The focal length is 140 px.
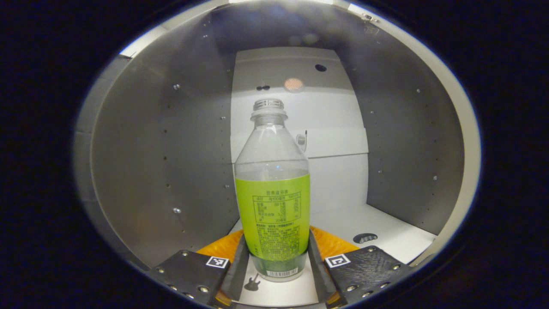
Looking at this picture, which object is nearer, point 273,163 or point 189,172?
point 273,163

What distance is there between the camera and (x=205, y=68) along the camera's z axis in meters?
0.19

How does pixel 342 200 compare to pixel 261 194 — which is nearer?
pixel 261 194

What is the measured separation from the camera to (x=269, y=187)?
0.282 ft

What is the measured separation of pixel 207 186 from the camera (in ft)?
0.66

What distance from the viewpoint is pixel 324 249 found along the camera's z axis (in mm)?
80

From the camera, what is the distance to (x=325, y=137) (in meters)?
0.32

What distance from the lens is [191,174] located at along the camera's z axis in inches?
6.39

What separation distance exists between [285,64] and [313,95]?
16.5cm

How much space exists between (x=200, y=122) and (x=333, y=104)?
32.8 cm

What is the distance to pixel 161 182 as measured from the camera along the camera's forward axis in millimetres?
104

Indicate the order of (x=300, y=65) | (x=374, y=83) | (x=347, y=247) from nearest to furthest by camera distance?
(x=347, y=247) < (x=374, y=83) < (x=300, y=65)

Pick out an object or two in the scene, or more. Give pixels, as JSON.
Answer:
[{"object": "clear bottle", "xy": [272, 201]}, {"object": "white shelf", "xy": [386, 231]}]

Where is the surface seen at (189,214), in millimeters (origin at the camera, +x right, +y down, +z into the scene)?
(-110, 87, 138)

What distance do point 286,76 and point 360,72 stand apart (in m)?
0.22

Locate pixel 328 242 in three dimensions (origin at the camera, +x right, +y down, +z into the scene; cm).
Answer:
(4.7, 8.4, 8.9)

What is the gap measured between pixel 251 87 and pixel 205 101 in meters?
0.18

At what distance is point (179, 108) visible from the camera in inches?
5.42
